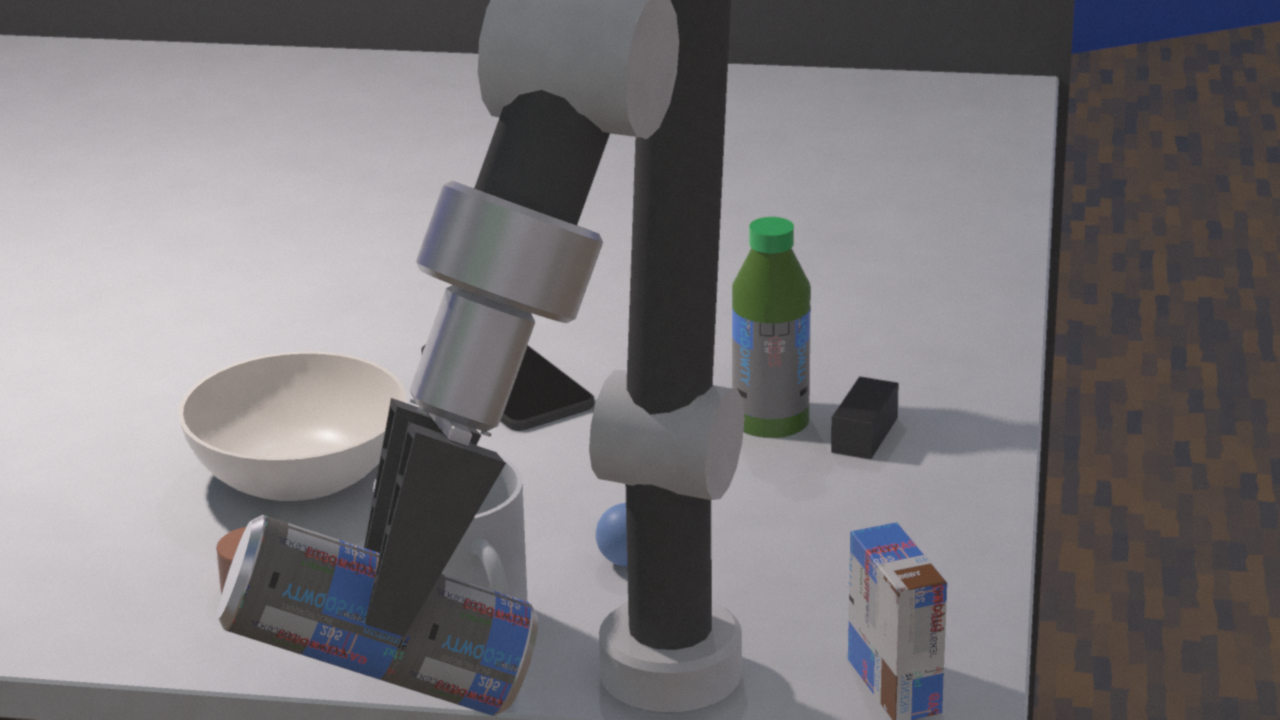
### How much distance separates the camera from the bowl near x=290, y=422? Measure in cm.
190

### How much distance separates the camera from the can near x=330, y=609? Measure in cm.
120

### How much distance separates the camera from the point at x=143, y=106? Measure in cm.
244

